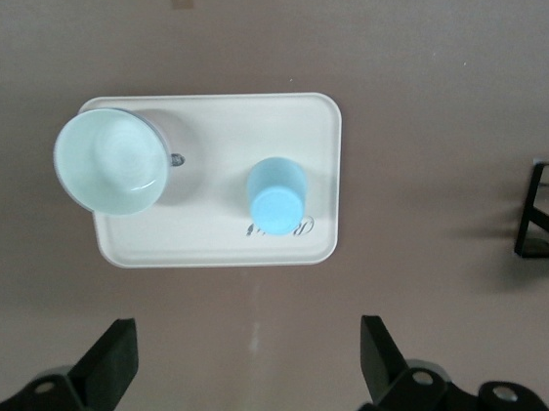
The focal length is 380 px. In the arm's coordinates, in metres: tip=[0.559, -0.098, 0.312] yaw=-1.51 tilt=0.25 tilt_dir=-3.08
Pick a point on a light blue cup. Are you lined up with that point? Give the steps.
Light blue cup: pixel (276, 181)
Going straight down, the gripper lands at: (264, 146)
Gap right in the image ≈ 0.014 m
Gap up in the image ≈ -0.022 m
Image right, in the arm's axes = (cos(yaw), sin(yaw)) = (cos(-1.51), sin(-1.51)) = (0.061, -0.998)
Image up, in the arm's axes = (-sin(yaw), cos(yaw)) = (0.998, 0.061)
Move = gap right × image right + gap up × image up = 0.014 × (0.061, -0.998) + (-0.022) × (0.998, 0.061) = (-0.021, -0.015) m
New position = tip + move = (0.559, -0.098) + (-0.021, -0.015) = (0.538, -0.113) m
Distance to move = √((-0.021)² + (-0.015)²) = 0.026 m
Lined up (within 0.02 m)? 0.026 ≥ 0.02, so no
